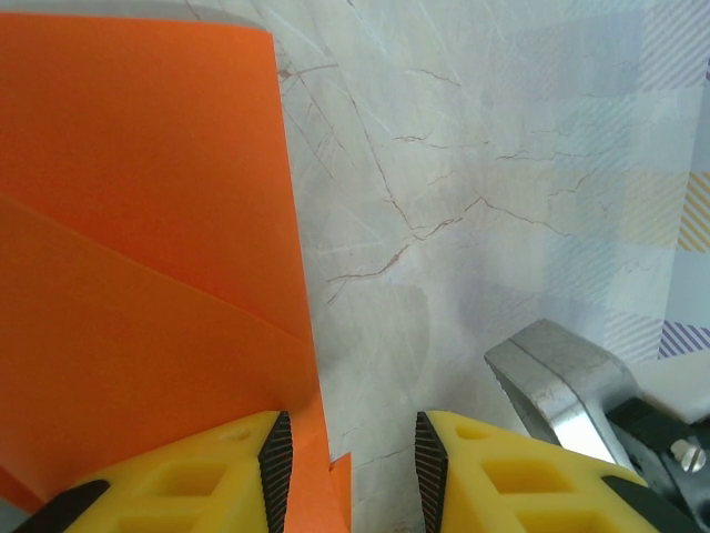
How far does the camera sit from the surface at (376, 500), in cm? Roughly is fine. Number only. 13
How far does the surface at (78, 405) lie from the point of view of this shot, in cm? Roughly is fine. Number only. 7
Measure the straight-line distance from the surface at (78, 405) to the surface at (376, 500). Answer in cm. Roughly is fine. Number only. 9
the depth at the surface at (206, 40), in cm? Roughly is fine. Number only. 7
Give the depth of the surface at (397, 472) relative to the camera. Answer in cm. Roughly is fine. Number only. 14
